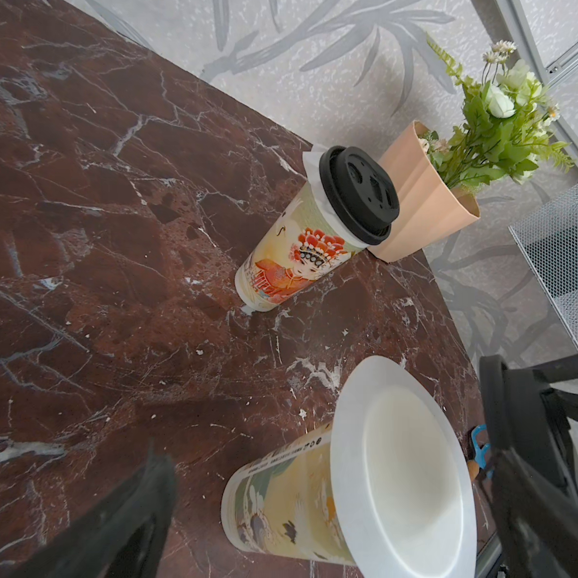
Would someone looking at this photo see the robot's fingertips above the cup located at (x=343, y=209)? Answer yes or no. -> No
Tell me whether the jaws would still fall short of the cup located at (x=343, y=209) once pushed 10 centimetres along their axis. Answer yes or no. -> Yes
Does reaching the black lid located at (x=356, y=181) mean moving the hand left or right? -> Right
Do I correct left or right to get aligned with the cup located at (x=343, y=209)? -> Right
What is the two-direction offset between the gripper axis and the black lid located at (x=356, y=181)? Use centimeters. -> Right 2 centimetres and up 4 centimetres
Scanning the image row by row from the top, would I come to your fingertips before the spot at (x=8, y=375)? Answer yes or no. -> No
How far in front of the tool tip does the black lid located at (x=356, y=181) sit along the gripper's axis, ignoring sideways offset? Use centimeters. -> 21 centimetres
